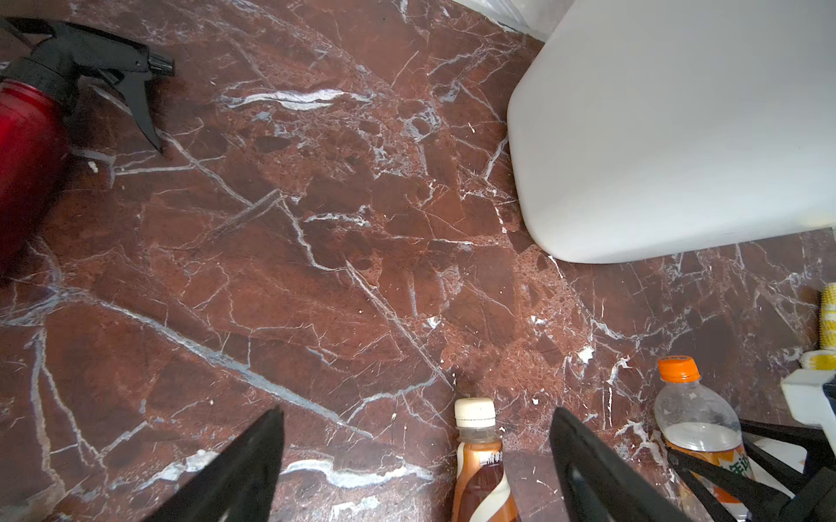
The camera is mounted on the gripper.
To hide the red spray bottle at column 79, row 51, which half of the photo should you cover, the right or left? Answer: left
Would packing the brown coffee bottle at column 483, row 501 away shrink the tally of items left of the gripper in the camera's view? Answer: no
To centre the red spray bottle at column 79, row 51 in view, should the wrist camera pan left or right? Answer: left
